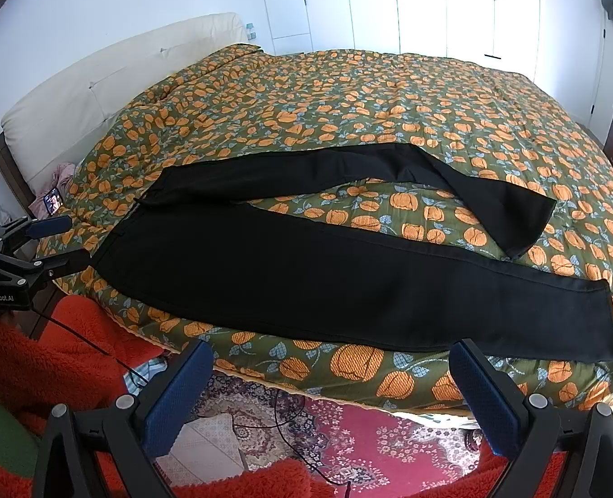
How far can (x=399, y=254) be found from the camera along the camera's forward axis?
344mm

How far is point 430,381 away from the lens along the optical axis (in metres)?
0.22

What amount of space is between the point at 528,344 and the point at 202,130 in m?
1.04

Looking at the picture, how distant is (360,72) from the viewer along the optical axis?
3.633ft

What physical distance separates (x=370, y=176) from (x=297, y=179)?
133 mm

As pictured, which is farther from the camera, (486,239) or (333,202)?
(333,202)

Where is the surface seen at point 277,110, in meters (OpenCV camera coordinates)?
(-0.102, -0.457, 0.840)

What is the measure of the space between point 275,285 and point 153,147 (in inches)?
32.81

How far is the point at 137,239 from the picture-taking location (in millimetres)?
486

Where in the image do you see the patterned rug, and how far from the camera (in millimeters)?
(371, 438), 566 millimeters

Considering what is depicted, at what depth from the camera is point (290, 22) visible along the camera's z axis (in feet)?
6.37

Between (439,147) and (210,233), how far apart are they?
49.1 cm

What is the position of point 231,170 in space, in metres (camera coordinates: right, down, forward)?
(-0.170, -0.175, 0.592)

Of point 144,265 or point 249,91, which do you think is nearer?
point 144,265

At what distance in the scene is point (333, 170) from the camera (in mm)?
484

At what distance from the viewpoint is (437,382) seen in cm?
22.3

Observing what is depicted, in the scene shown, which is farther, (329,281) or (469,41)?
(469,41)

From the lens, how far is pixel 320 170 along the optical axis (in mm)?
484
